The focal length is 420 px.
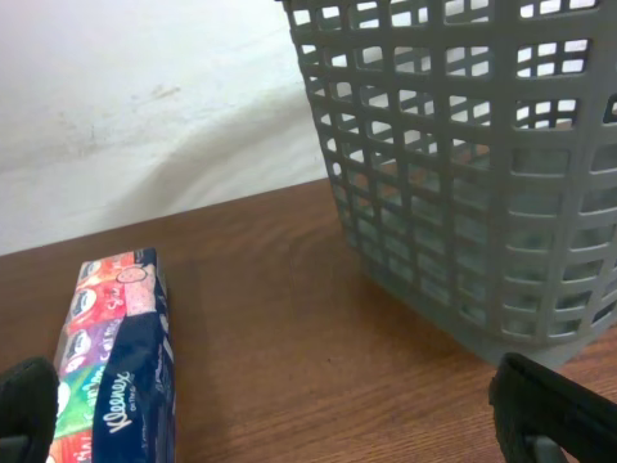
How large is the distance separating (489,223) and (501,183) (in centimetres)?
2.8

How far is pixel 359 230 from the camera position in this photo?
1.198 ft

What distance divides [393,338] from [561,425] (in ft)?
0.93

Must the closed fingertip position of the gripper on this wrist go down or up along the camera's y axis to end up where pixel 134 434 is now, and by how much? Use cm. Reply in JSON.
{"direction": "down", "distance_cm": 8.3}

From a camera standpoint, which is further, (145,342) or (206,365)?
(206,365)

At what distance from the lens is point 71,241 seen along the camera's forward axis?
1.935 ft

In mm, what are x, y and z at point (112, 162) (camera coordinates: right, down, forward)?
(-270, -95, 562)

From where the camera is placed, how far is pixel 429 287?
0.33 m

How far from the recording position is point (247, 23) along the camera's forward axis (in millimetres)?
523

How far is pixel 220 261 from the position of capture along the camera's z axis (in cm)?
47.9

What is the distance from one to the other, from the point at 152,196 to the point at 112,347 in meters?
0.34

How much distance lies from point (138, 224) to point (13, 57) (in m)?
0.26

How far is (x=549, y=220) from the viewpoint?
20.9 cm

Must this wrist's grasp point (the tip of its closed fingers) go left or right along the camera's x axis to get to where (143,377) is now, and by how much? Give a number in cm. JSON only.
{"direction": "left", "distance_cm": 10.6}

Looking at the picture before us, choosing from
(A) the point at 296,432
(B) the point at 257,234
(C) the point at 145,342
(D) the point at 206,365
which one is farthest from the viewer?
(B) the point at 257,234

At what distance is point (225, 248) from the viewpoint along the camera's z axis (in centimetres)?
50.4

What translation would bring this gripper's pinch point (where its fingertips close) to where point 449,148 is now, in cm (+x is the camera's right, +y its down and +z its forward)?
(8.0, -7.8, 13.2)

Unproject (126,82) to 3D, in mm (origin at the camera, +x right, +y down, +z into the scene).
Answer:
(-233, -190, 522)

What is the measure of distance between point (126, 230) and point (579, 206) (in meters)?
0.55

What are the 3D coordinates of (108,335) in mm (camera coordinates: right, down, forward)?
(-154, 80, 313)

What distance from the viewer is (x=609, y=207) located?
0.21 meters

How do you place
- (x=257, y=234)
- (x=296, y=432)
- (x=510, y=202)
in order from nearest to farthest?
(x=510, y=202) → (x=296, y=432) → (x=257, y=234)

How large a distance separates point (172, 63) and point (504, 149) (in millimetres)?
455

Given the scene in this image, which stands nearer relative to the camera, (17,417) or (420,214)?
(17,417)

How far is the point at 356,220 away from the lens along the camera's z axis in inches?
14.14

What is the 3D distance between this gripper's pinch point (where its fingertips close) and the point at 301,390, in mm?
229

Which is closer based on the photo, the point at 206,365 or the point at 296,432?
the point at 296,432
